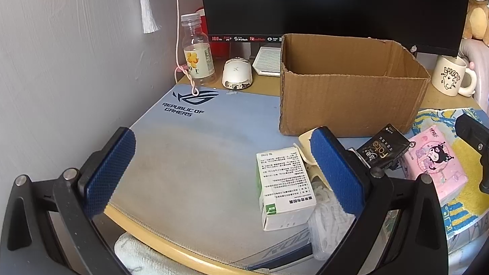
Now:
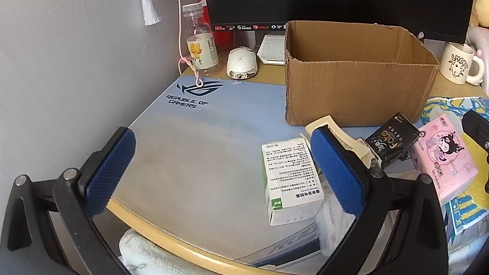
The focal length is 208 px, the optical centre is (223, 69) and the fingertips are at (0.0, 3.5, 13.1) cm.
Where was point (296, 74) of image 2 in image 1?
[290, 86]
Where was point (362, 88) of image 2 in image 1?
[353, 100]
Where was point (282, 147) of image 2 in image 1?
[276, 156]
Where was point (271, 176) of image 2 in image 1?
[266, 183]
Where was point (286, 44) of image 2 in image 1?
[282, 56]
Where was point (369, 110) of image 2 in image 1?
[360, 122]
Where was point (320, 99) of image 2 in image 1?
[313, 110]
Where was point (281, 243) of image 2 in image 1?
[275, 247]
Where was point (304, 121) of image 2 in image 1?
[297, 131]
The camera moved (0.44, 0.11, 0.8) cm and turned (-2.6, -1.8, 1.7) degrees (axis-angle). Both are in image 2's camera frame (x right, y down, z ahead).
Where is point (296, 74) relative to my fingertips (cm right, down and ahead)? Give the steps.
Same point in image 1: (290, 86)
Lens distortion: small
Without the rotation = (290, 86) rotated by (2.6, 1.8, -1.7) degrees = (297, 75)
Shift in x = 297 − 296 = 1 px, too small to triangulate
Estimated depth ≈ 23.0 cm
Right of the camera ≈ 8.4 cm
Down from the camera ≈ 0.5 cm
Offset = (right, down, depth) − fingertips = (8.4, 0.5, 23.0) − (0.0, 3.5, 13.1) = (8.4, -3.0, 9.9) cm
Between the fingers? no
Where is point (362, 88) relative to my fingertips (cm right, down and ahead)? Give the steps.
Same point in image 1: (353, 100)
Lens distortion: too large to triangulate
Estimated depth ≈ 20.7 cm
Right of the camera ≈ 16.5 cm
Down from the camera ≈ 2.2 cm
Offset = (right, down, depth) − fingertips = (16.5, 2.2, 20.7) − (0.0, 3.5, 13.1) = (16.5, -1.3, 7.6) cm
Between the fingers? no
